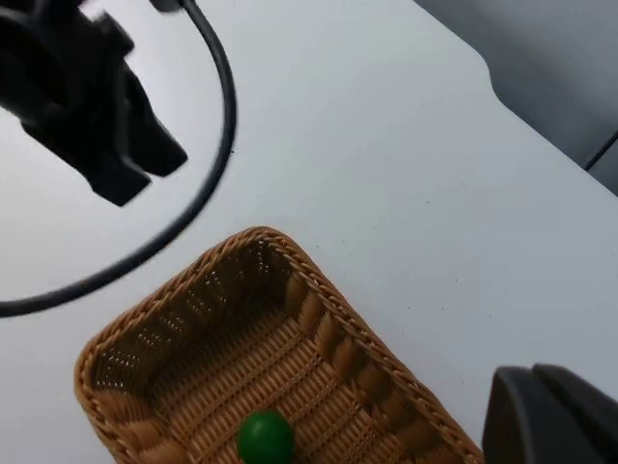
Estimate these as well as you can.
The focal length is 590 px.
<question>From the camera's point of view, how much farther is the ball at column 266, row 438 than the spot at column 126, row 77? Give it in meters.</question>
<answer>The gap is 0.128 m.</answer>
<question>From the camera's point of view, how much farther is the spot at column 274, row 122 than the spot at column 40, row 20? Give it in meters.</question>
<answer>The gap is 0.339 m.</answer>
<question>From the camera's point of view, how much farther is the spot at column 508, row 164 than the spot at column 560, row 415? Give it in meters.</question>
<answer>The gap is 0.476 m.</answer>
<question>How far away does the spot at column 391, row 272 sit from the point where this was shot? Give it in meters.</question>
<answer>Depth: 0.530 m.</answer>
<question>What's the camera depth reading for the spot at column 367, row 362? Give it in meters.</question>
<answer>The camera is 0.430 m from the spot at column 367, row 362.</answer>
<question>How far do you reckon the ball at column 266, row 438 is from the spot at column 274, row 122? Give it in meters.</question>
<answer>About 0.306 m.</answer>
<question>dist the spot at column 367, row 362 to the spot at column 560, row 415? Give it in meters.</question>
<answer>It comes to 0.337 m.</answer>
